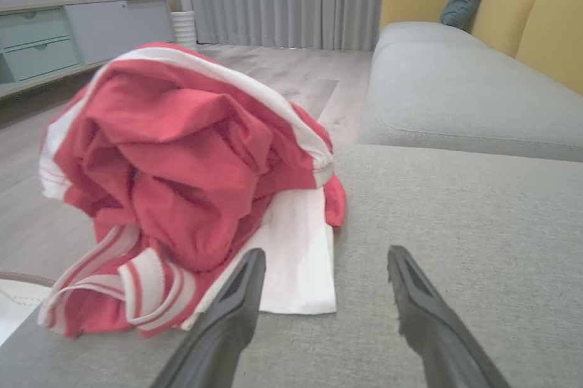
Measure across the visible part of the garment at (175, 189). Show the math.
Real size ≈ 22.2 cm
Opposite edges: (44, 189), (343, 191)
Size in pixels = √((343 - 44)² + (191 - 189)²) = 299 px
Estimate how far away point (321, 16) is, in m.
3.18
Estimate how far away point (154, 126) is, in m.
0.17
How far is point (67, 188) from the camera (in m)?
0.20
